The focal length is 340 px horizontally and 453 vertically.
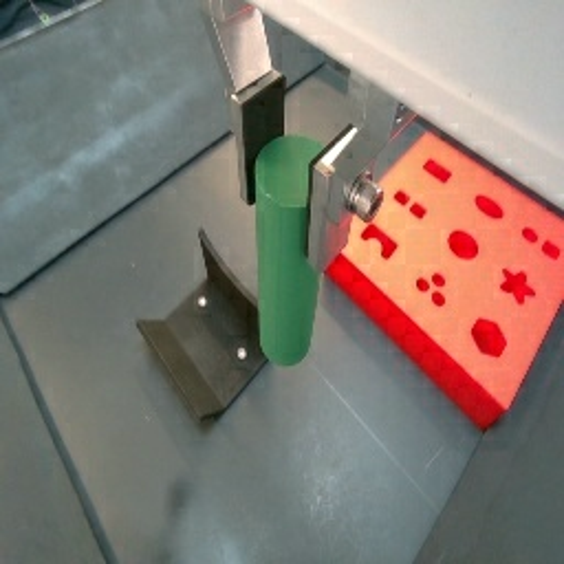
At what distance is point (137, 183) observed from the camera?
0.52 metres

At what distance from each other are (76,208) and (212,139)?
0.23 meters

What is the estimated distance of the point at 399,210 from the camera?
44.1cm

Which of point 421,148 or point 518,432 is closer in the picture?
point 518,432

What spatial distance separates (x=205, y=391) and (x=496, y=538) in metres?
0.28

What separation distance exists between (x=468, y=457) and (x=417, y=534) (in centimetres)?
8.4

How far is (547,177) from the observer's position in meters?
0.06

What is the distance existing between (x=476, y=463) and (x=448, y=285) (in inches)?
5.60

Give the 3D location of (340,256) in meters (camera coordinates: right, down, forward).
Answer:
(0.078, -0.023, 0.417)

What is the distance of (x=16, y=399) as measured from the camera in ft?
1.22

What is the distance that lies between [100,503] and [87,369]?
12.0 cm

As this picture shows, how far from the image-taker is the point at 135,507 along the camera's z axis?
0.34 metres

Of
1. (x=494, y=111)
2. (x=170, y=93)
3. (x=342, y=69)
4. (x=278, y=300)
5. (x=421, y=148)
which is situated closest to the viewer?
(x=494, y=111)

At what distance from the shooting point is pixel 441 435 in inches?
14.38

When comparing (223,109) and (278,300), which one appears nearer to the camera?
(278,300)

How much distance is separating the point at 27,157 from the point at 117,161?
0.11 meters

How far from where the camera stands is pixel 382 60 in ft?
0.24

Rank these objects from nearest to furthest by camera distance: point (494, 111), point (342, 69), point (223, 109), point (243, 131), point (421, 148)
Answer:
point (494, 111) < point (243, 131) < point (421, 148) < point (223, 109) < point (342, 69)

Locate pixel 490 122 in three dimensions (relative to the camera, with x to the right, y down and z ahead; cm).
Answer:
(3.9, -2.2, 6.2)

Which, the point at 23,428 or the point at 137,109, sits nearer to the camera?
the point at 23,428

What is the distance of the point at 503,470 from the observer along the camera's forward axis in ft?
1.04

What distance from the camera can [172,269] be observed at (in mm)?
468

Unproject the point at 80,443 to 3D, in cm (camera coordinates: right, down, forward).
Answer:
(-21.0, 13.1, 36.7)
